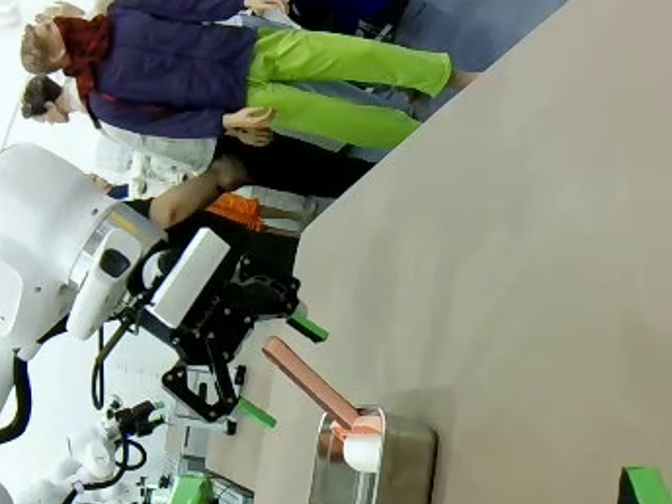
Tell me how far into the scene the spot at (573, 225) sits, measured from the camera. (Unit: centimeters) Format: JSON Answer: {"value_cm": 48.9}
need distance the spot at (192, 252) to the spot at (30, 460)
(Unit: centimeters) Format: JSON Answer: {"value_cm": 443.6}
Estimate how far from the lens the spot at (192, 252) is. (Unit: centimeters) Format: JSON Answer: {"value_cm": 51.7}
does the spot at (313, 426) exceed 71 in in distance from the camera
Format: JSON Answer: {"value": false}
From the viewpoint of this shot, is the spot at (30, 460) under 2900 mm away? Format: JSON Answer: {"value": false}
